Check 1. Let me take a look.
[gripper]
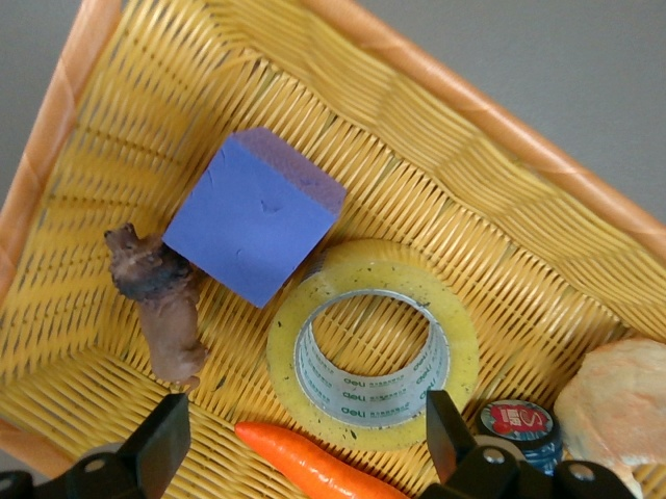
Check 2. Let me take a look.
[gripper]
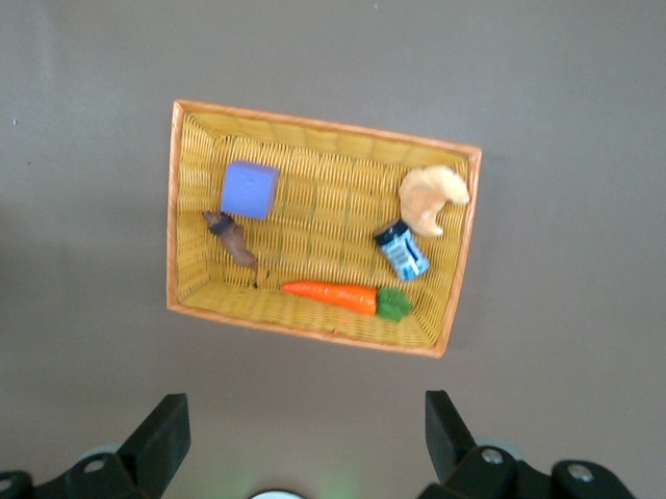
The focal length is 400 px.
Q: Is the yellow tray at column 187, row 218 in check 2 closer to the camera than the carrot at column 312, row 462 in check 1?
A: no
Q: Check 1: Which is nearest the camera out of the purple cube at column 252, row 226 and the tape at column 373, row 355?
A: purple cube
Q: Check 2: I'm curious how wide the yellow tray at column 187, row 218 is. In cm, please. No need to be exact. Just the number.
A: 39
